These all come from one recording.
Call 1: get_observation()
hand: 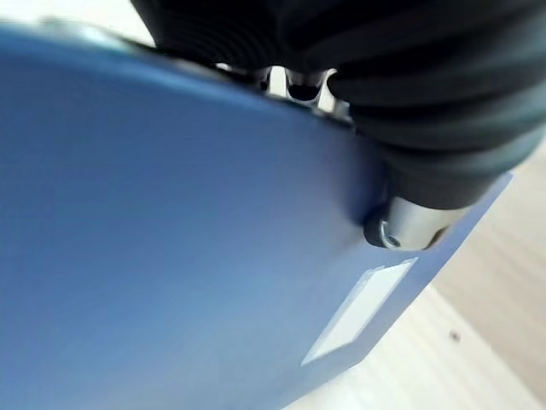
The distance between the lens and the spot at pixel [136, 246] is 6.2 cm.
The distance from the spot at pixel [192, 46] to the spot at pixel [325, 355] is 19.3 cm.
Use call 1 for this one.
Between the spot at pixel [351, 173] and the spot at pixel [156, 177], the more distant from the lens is the spot at pixel [351, 173].
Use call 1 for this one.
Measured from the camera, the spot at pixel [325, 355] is 18.9 cm away.
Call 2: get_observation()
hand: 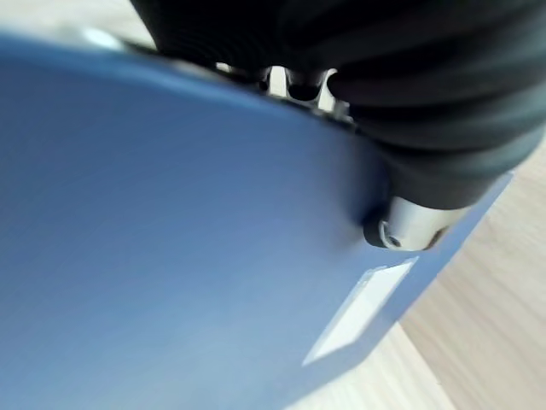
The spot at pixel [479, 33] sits 4.1 cm from the camera.
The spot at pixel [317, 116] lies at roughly 6.7 cm from the camera.
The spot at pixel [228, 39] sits 6.7 cm from the camera.
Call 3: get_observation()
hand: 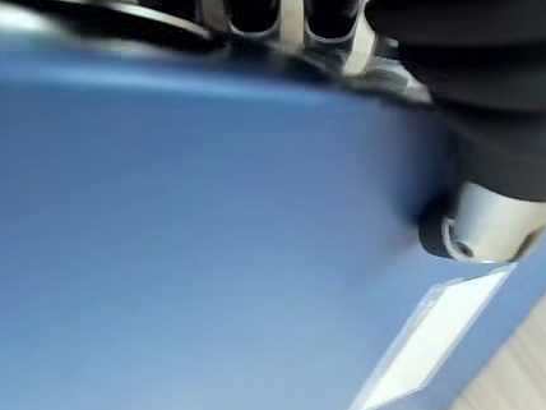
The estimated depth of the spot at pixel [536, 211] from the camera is 7.6 cm.
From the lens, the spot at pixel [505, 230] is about 8.2 cm away.
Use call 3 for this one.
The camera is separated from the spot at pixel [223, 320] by 8.6 cm.
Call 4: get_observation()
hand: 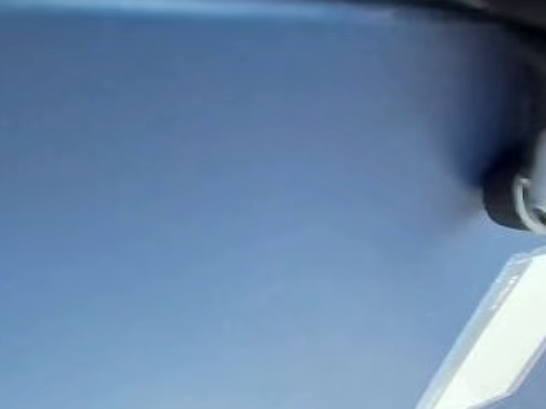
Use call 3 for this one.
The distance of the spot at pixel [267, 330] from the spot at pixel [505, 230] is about 5.8 cm.
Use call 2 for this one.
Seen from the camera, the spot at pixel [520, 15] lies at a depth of 3.9 cm.
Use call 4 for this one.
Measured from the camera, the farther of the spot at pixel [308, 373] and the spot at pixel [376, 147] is the spot at pixel [308, 373].
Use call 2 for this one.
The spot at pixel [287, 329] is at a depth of 12.5 cm.
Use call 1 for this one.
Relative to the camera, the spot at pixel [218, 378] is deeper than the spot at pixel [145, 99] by 7.9 cm.
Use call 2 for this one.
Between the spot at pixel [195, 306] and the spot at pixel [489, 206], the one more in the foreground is the spot at pixel [195, 306].
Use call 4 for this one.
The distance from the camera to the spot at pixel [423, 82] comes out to 7.4 cm.
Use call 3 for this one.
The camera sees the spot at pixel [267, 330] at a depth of 9.7 cm.
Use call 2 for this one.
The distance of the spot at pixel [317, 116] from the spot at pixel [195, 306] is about 6.7 cm.
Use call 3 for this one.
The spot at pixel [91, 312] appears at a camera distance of 6.7 cm.
